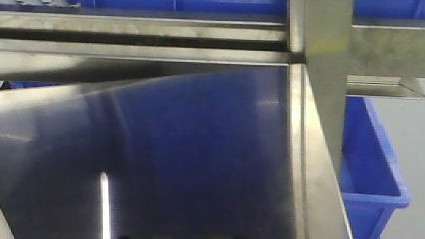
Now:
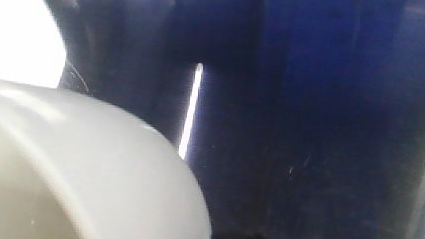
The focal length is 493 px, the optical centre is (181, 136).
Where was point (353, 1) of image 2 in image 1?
[177, 93]
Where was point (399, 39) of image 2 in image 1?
[218, 114]
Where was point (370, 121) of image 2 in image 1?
[203, 183]
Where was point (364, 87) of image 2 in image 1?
[195, 157]
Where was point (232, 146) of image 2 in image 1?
[82, 236]
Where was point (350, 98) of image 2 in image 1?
[184, 169]
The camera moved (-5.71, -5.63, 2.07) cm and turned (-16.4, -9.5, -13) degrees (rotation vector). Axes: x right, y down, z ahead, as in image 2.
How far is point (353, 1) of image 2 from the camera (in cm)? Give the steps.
Match in image 1: (177, 93)
Lens distortion: small
With the camera's turn undone = (177, 93) rotated by (16.4, 9.5, 13) degrees = (290, -48)
Parallax in x = 290 − 353 = -63 px
Pixels from centre = 290 − 181 = 109 px
Depth = (focal length × move right − pixels from centre × move ahead) / parallax = (493 × (-5.71) − 109 × 2.07) / (-63) = (-2815.03 − 225.63) / (-63) = -3040.66 / (-63) = 48.3 cm
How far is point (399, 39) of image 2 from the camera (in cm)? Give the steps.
Match in image 1: (218, 114)
Lens distortion: small
With the camera's turn undone = (218, 114) rotated by (16.4, 9.5, 13) degrees = (328, -15)
Parallax in x = 328 − 399 = -71 px
Pixels from centre = 328 − 181 = 147 px
Depth = (focal length × move right − pixels from centre × move ahead) / parallax = (493 × (-5.71) − 147 × 2.07) / (-71) = (-2815.03 − 304.29) / (-71) = -3119.32 / (-71) = 43.9 cm
